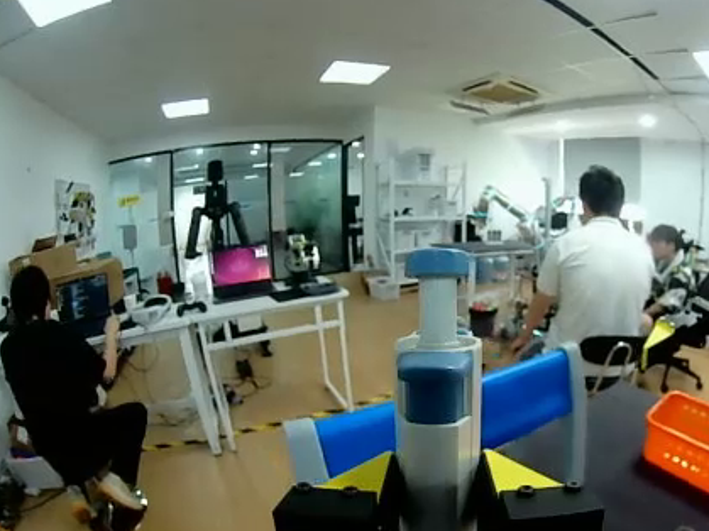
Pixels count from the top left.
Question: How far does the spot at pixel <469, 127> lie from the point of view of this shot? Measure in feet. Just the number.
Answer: 16.7

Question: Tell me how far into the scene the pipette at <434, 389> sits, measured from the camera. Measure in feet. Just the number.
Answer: 0.3

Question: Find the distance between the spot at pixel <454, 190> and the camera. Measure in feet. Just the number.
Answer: 16.6

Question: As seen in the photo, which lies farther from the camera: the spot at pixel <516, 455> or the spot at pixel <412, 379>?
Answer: spot at pixel <516, 455>

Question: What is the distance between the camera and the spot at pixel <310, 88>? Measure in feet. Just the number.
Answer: 12.9

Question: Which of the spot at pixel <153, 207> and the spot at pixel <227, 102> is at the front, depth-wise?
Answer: spot at pixel <227, 102>

